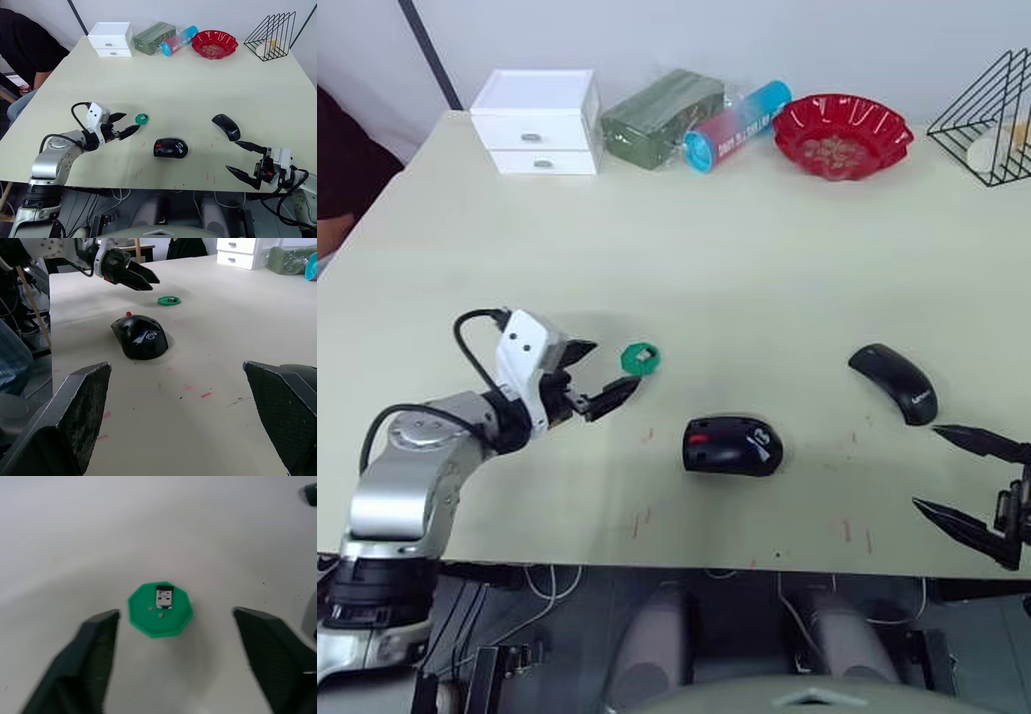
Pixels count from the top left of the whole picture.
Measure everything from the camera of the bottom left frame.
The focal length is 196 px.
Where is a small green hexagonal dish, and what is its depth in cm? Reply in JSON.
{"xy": [159, 610], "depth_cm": 14.8}
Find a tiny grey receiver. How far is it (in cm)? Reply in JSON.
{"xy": [164, 597], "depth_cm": 15.2}
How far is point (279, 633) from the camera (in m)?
0.069
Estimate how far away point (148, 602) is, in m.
0.152
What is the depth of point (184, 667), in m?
0.126
